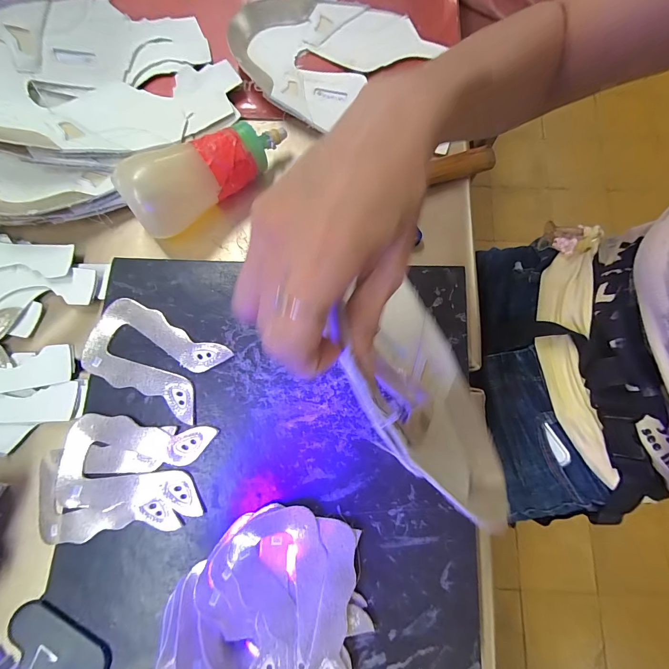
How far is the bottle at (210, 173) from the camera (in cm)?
31.3
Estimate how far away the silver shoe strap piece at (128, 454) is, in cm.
26.2
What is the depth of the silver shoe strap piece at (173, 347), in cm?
28.1
